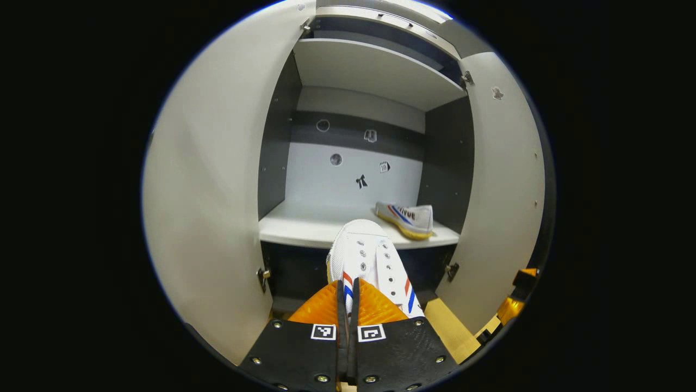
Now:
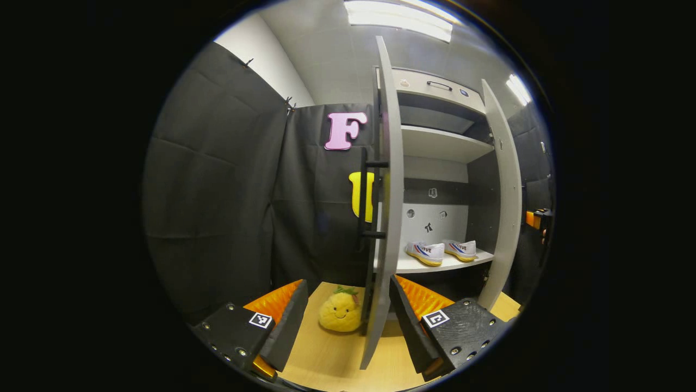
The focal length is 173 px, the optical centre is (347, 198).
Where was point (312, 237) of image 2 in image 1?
hidden
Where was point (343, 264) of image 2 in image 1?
hidden
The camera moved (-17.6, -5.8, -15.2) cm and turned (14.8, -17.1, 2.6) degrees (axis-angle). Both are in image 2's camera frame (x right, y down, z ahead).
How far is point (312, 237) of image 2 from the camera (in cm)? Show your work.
Same point in image 1: hidden, so can't triangulate
Depth ≈ 108.8 cm
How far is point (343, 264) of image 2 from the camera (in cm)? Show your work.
Same point in image 1: hidden, so can't triangulate
Depth ≈ 103.4 cm
